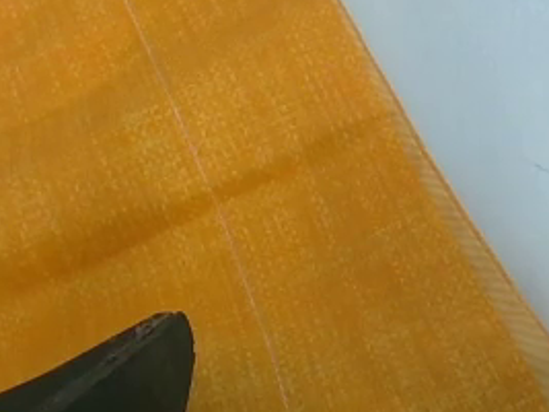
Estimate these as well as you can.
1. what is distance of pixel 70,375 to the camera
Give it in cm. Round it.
Close to 12 centimetres.
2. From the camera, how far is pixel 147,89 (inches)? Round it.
I'd say 8 inches.
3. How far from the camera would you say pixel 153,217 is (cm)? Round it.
Somewhere near 20 centimetres.
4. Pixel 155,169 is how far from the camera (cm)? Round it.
It's 20 centimetres away.
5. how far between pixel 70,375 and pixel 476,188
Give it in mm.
Best guess: 111 millimetres.
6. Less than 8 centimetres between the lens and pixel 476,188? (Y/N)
N
